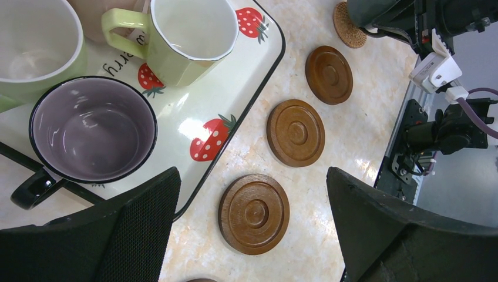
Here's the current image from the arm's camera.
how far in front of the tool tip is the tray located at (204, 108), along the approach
17.4 cm.

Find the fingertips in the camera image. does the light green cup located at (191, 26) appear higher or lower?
Higher.

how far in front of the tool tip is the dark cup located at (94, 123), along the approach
10.9 cm.

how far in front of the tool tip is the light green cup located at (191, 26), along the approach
20.3 cm.

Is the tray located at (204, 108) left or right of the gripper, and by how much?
6.6 cm left.

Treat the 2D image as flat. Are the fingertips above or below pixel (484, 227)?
Above.

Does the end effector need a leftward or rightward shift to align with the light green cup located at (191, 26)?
Left.

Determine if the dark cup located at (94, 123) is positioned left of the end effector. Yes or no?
Yes.

